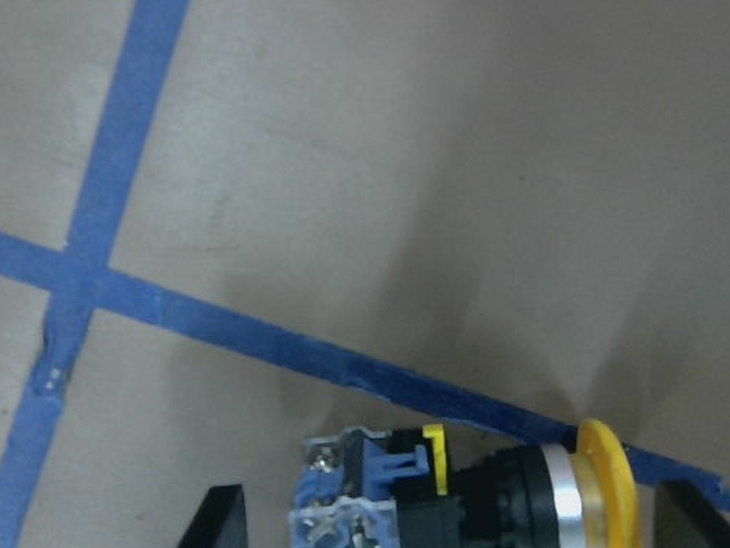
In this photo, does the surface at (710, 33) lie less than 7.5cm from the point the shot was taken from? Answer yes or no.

no

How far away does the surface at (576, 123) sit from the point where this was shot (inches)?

~5.8in

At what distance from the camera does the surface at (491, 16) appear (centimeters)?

~14.0cm

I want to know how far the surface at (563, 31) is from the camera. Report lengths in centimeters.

~14.2cm

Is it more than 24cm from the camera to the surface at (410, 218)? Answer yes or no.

no

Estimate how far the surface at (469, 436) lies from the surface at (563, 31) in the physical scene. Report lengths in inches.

~4.0in

